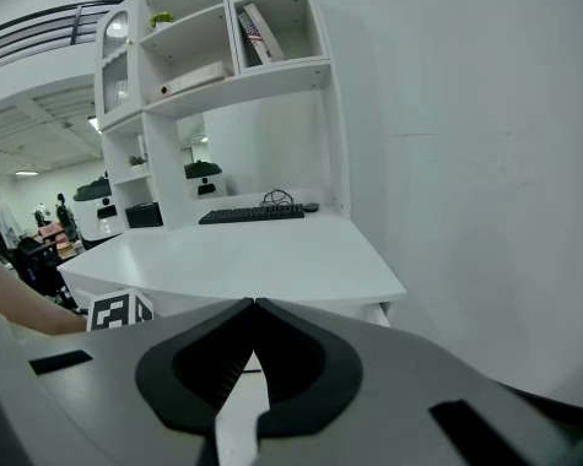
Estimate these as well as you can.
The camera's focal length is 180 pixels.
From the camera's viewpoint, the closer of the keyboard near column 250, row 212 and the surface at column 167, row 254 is the surface at column 167, row 254.
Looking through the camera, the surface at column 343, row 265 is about 0.375 m away.
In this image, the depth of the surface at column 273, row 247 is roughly 0.477 m.
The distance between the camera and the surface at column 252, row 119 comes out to 1.067 m.
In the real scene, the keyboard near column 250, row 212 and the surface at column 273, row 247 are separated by 0.290 m, point to point.
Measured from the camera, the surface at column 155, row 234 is 0.610 m away.
